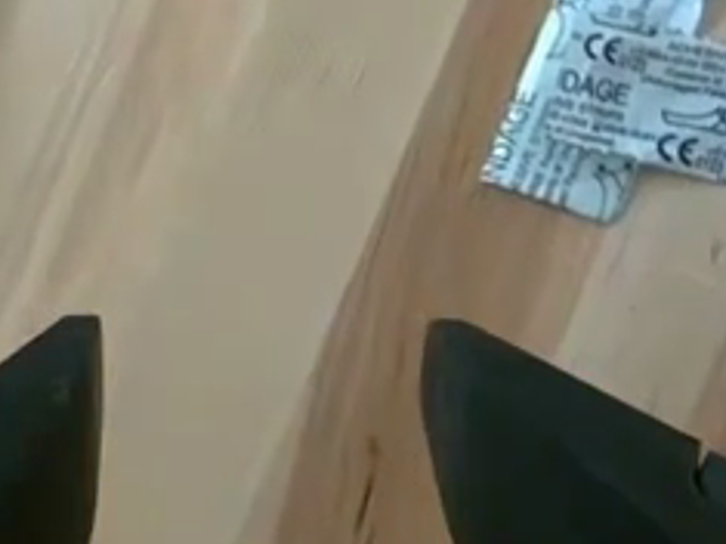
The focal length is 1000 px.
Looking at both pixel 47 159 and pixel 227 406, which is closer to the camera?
pixel 227 406

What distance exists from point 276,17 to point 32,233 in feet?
0.260

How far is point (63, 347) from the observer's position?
0.093 meters

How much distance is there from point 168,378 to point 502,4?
0.361ft

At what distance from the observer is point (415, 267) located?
21.6 cm

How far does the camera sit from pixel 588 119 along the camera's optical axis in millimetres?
210

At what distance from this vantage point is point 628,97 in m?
0.210

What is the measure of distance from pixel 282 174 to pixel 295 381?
46 millimetres

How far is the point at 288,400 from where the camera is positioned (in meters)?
0.216

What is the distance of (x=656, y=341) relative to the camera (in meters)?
0.203

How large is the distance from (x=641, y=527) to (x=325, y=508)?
0.145m

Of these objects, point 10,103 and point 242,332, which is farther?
point 10,103

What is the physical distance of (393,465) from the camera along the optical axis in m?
0.209

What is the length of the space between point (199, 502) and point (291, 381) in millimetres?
33

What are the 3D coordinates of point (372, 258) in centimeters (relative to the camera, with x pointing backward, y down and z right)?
(-21.8, -0.3, 0.1)

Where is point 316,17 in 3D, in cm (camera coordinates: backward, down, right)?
(-23.2, -5.9, -1.1)

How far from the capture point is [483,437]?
9.4 centimetres

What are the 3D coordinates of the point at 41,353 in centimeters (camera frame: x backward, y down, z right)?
(-9.1, 0.8, -3.0)

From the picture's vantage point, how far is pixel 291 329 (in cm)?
21.9

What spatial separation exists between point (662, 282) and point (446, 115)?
55 millimetres

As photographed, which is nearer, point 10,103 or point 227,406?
point 227,406
